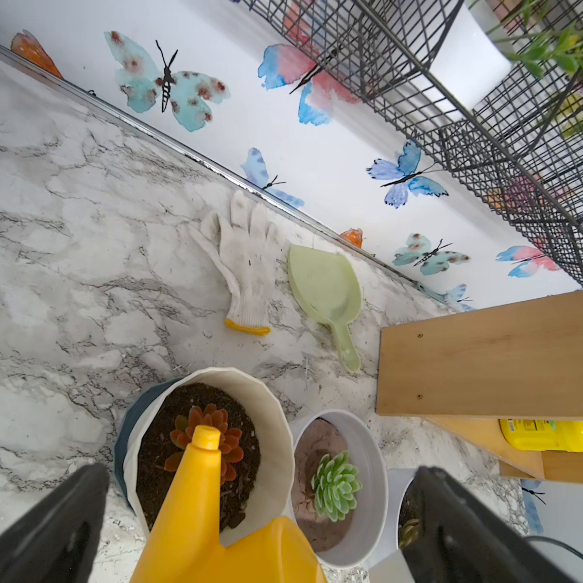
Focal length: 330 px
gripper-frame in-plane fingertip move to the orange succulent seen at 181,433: 6.6 cm to the left, 13.1 cm down
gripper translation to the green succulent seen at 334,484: 7.4 cm to the right, 21.1 cm down, 14.7 cm forward
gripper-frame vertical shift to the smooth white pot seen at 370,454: 22.3 cm down
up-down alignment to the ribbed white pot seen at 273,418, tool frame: 14.6 cm down
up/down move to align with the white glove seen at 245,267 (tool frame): 8.8 cm down
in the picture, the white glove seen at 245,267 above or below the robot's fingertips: above
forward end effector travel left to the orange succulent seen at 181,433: 13.4 cm
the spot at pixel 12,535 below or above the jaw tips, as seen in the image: below
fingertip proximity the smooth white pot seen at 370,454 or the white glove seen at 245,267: the smooth white pot
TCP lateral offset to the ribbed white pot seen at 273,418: 1.3 cm to the right
